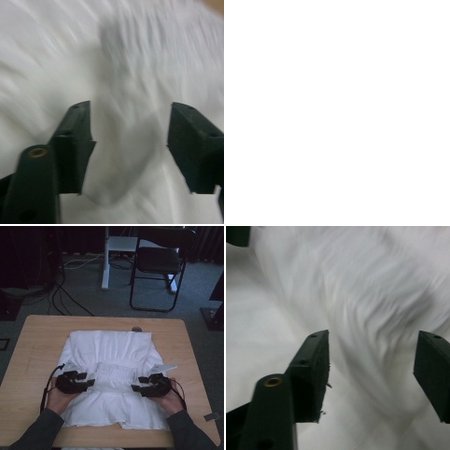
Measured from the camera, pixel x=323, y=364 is 95 millimetres away.
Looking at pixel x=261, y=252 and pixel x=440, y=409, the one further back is pixel x=261, y=252.
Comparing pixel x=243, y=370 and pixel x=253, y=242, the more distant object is pixel x=253, y=242.
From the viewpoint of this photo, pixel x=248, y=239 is 188 millimetres away.
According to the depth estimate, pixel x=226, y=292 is 271 millimetres from the camera.
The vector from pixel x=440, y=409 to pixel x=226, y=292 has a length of 281 millimetres.
